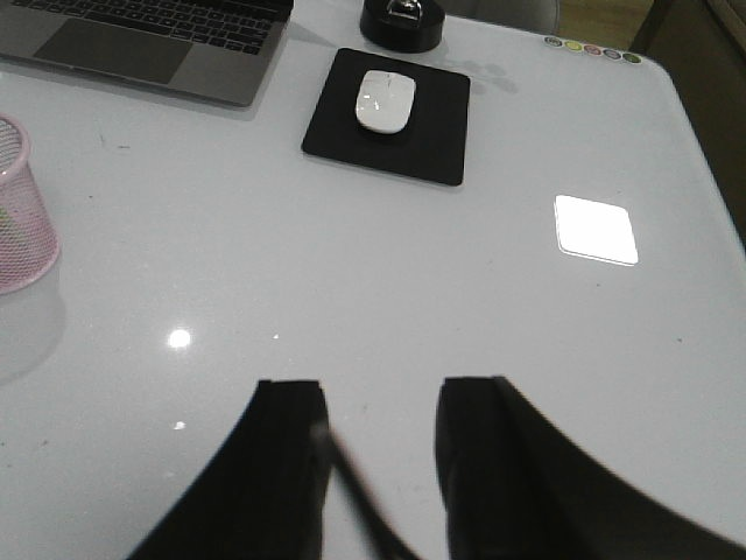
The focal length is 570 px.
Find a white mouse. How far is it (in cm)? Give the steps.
Pixel: (387, 92)
Edges: (358, 95), (410, 108)
Span in the image = √((410 − 358)² + (108 − 95)²) = 54 px
True span ≈ 5.7 cm
Distance = focal length × true span ÷ span in the image = 570 × 5.7 ÷ 54 = 60.2 cm
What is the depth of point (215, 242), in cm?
47.6
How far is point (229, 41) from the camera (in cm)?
65.4
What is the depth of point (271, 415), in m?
0.098
